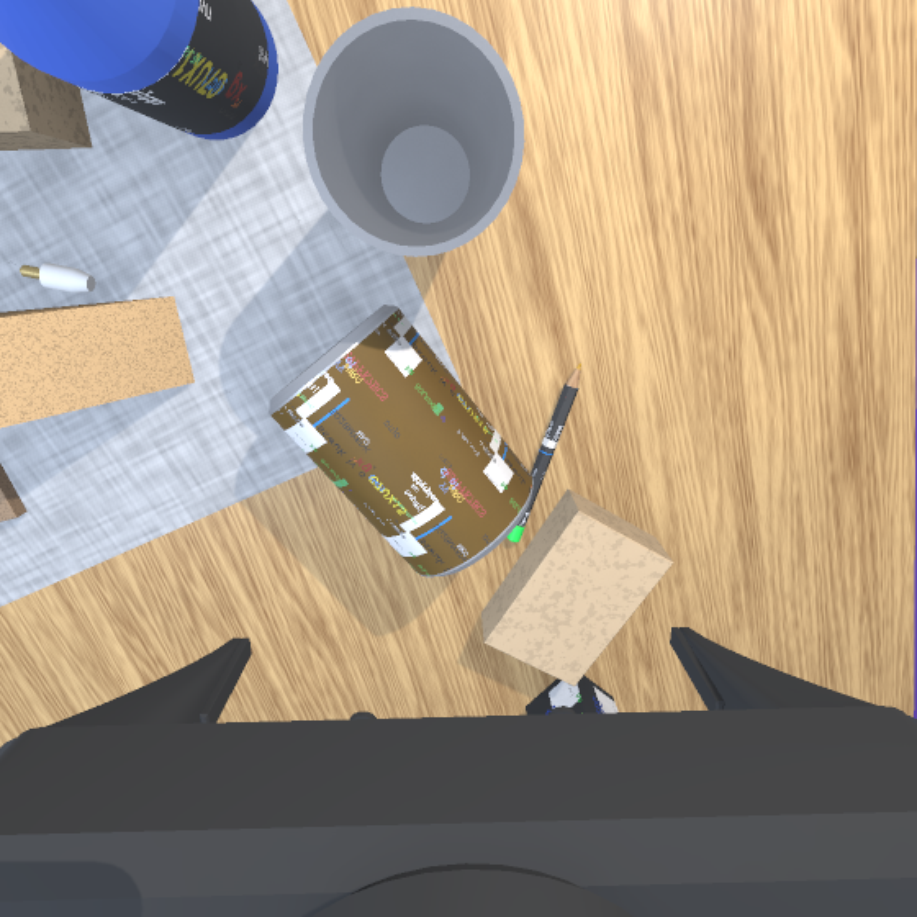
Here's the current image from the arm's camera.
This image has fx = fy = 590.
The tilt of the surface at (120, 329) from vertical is 41 deg.
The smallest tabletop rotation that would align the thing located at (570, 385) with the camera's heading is 20 deg.
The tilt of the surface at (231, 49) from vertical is 0 deg.
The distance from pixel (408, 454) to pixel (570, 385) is 104 mm.
